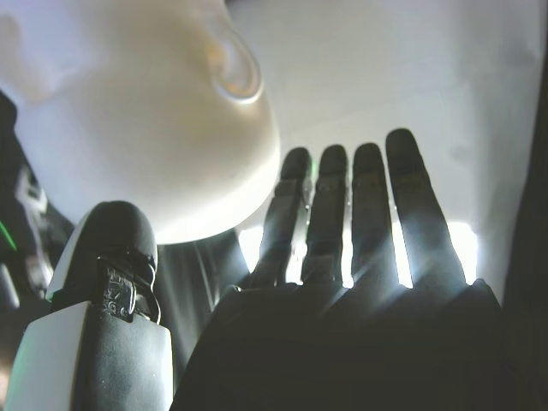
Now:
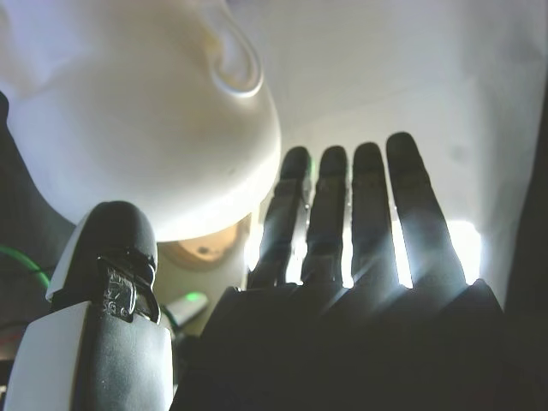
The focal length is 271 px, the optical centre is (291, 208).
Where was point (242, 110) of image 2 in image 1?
[243, 116]
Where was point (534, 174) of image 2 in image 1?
[530, 175]
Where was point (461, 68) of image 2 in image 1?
[457, 71]
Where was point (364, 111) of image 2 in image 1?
[362, 114]
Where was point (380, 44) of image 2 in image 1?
[378, 48]
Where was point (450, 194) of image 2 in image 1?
[448, 195]
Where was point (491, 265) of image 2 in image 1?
[488, 264]
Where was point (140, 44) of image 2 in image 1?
[144, 54]
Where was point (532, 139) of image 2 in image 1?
[527, 141]
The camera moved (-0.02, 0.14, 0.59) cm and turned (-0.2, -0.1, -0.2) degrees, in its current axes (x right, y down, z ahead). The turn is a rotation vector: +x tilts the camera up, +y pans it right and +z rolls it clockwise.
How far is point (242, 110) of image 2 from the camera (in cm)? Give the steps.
In image 1: (243, 116)
Lens distortion: small
Corrected for the turn = (243, 116) rotated by (0.2, 0.1, 0.2) degrees = (244, 115)
Shift in y = 115 - 110 = 5 px, too small to triangulate
Depth: about 19.4 cm
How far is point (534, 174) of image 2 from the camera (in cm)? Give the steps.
In image 1: (530, 175)
Lens distortion: too large to triangulate
Depth: about 42.0 cm
